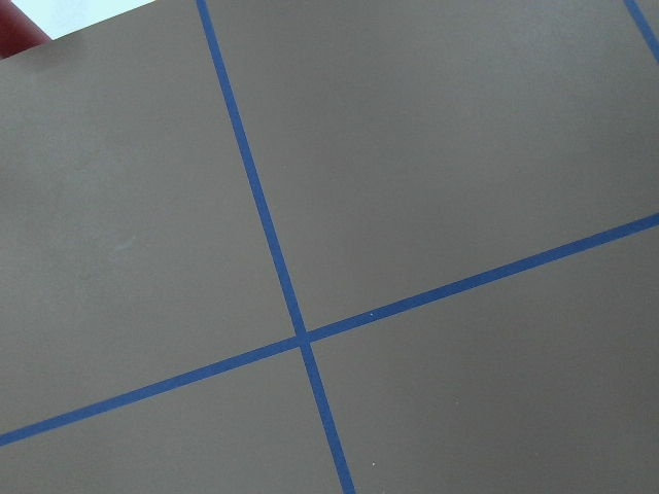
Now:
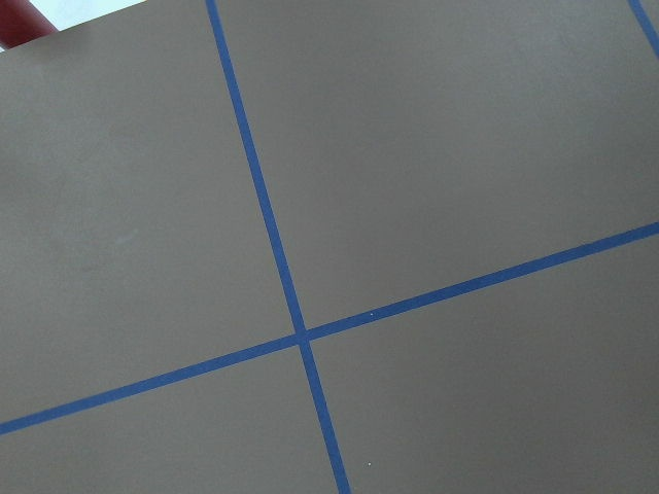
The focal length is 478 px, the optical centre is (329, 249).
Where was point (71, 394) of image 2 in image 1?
[74, 402]
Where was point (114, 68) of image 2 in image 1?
[108, 75]
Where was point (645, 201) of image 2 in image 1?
[641, 193]
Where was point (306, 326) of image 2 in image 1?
[306, 328]
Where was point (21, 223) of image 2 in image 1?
[19, 233]
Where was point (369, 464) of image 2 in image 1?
[373, 464]
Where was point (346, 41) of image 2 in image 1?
[339, 42]
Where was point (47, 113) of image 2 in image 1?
[43, 122]
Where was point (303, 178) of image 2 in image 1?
[299, 180]
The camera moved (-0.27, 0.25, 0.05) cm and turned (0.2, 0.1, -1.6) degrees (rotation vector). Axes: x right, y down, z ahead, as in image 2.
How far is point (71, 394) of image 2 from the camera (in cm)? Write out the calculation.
Match in image 1: (74, 402)
Lens distortion: small
Corrected for the turn = (74, 402) rotated by (-0.2, -0.1, 1.6) degrees = (68, 397)
Disparity in x = 68 - 71 = -3 px, too small to triangulate
Depth ~ 44.6 cm
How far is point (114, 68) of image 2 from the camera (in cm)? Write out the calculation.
Match in image 1: (108, 75)
Lens distortion: small
Corrected for the turn = (108, 75) rotated by (-0.2, -0.1, 1.6) degrees = (112, 71)
Disparity in y = 71 - 68 = 3 px, too small to triangulate
Depth ~ 50.8 cm
